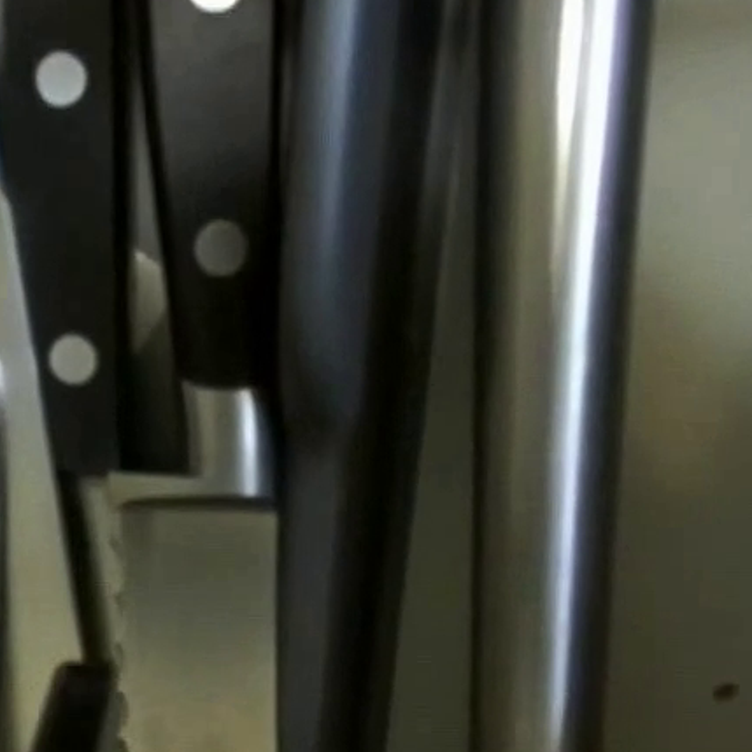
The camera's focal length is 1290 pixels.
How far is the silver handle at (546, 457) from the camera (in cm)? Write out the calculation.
Physical span ≈ 1.8 cm
Endpoints: (481, 455), (619, 461)
Span in pixels = √((619 − 481)² + (461 − 455)²) = 138 px
Depth = focal length × physical span ÷ span in pixels = 1290 × 1.8 ÷ 138 = 16.8 cm
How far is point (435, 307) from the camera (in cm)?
18.6
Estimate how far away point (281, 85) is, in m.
0.173
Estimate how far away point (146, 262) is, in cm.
18.6
